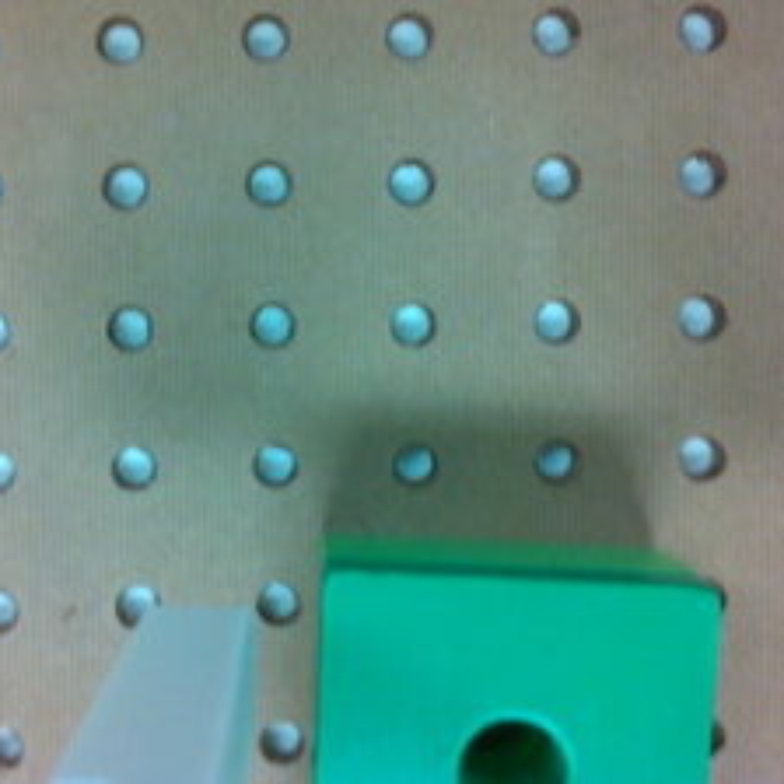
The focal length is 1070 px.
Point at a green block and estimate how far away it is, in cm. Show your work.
Position in the image: (481, 663)
Edge pixels: (323, 659), (715, 676)
Size in the image = √((715 − 323)² + (676 − 659)²) = 392 px
Real size ≈ 5.9 cm
Distance from the camera = focal length × real size ÷ size in the image = 1070 × 5.9 ÷ 392 = 16.1 cm
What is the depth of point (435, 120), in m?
0.188
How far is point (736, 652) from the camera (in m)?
0.193
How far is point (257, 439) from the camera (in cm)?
19.1
